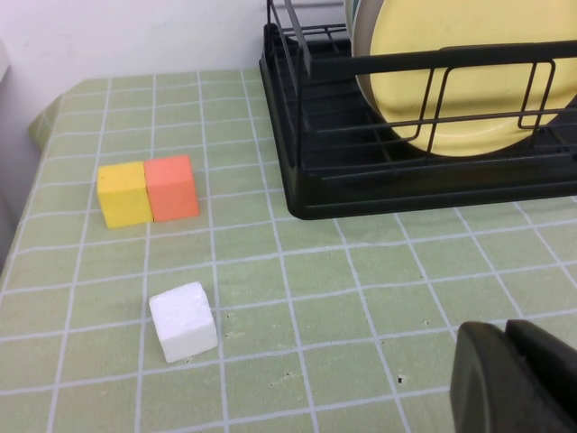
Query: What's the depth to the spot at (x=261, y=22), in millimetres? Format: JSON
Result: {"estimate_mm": 679}
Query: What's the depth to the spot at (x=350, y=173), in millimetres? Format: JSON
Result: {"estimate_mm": 460}
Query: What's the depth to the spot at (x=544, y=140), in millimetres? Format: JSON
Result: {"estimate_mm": 509}
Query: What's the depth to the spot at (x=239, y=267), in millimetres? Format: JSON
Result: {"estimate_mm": 423}
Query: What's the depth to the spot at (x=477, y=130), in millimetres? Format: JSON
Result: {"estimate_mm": 504}
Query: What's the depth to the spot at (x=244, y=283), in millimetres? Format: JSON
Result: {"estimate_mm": 410}
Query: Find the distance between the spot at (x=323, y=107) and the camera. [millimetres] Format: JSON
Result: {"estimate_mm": 585}
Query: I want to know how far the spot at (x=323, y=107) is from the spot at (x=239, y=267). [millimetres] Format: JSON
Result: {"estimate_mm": 239}
